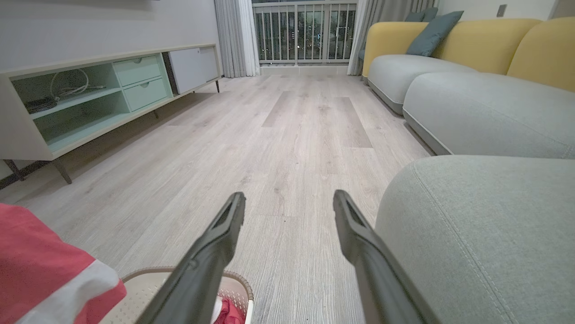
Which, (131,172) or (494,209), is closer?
(494,209)

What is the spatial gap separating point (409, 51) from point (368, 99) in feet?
2.721

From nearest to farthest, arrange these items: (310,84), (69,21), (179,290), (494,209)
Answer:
(179,290) < (494,209) < (69,21) < (310,84)

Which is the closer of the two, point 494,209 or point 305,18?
point 494,209

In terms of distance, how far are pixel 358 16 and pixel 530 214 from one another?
4050 millimetres

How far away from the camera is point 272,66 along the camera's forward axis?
4.153m

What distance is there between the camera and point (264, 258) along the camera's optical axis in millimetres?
680

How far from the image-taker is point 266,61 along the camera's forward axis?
4.157 metres

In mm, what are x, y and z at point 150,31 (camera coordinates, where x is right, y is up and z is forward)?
(-1278, 1230, 2060)

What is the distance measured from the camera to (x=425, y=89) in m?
1.290

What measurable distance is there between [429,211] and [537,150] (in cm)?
52.5

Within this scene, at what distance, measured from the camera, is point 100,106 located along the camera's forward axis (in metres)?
1.442

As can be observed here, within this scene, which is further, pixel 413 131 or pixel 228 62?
pixel 228 62

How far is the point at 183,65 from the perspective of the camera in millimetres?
1924

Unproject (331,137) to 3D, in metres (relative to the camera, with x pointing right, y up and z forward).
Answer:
(0.292, 0.167, 1.472)

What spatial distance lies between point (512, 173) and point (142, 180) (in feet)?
4.288

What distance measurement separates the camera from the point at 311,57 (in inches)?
159.92

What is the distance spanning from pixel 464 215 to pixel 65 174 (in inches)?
60.05

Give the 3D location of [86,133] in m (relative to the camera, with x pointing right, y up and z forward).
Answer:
(-1.058, 0.156, 1.158)

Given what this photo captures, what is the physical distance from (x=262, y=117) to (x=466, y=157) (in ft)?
5.271

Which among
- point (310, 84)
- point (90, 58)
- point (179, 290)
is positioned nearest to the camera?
point (179, 290)

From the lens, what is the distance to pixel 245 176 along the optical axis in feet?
3.593

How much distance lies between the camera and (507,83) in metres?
0.974
